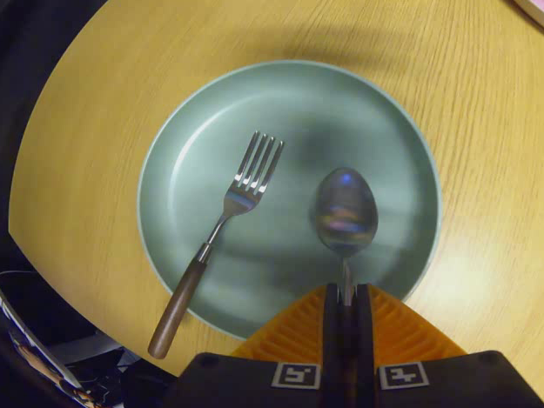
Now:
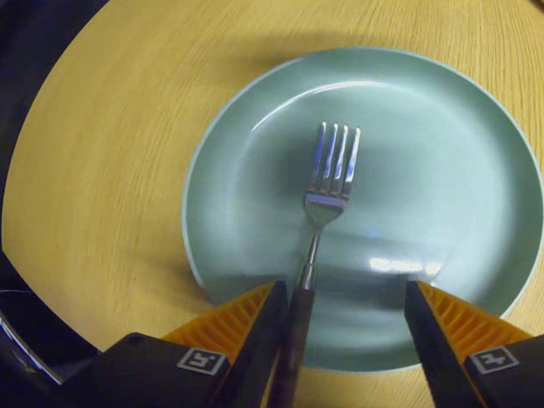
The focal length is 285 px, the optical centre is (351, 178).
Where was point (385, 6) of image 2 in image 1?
[329, 11]
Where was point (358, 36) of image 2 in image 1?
[296, 45]
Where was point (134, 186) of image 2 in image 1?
[112, 180]
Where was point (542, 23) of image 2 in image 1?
[505, 20]
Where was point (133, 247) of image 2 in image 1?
[111, 230]
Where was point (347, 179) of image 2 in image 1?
[258, 181]
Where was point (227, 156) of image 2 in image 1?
[173, 159]
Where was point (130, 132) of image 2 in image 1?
[110, 134]
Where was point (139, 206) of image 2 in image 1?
[115, 197]
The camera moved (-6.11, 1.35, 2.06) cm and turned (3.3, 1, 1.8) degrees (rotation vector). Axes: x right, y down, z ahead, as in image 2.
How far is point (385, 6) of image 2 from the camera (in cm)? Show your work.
In image 1: (329, 11)
Lens distortion: too large to triangulate
Depth by eye ≈ 21.7 cm
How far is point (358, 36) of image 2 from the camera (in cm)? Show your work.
In image 1: (296, 45)
Lens distortion: too large to triangulate
Depth by eye ≈ 20.5 cm
